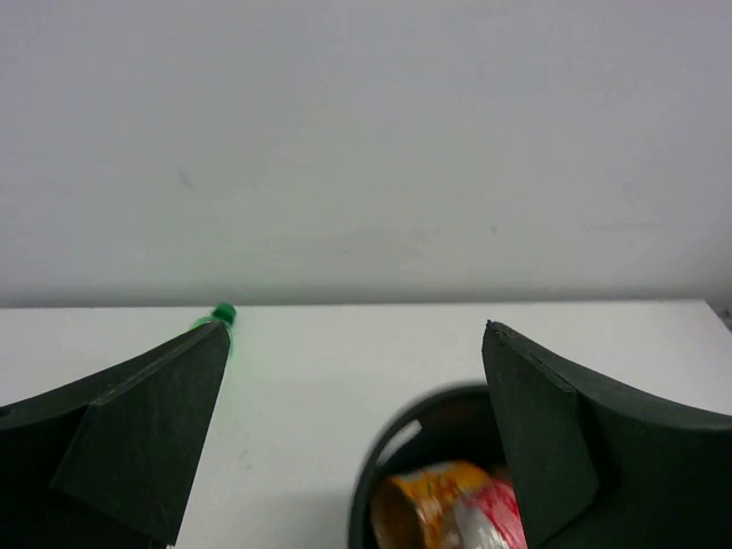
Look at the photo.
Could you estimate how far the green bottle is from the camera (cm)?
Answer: 60.9 centimeters
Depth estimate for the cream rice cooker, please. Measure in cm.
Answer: not found
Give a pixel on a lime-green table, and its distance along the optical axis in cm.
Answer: not visible
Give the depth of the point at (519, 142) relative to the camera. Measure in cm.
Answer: 53.9 centimeters
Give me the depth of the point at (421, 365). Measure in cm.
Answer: 61.2 centimeters
